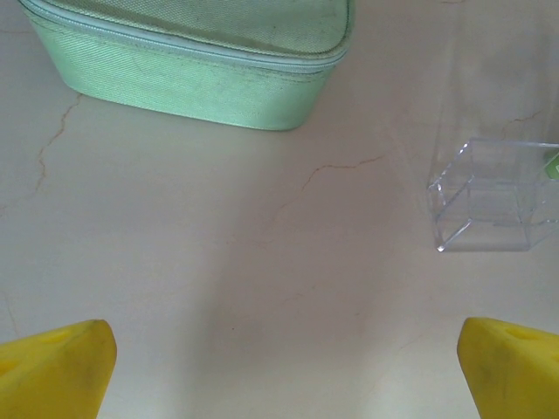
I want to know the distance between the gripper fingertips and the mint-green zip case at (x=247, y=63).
about 0.192 m

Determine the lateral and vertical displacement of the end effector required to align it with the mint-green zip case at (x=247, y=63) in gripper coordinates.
0.025 m to the left / 0.061 m up

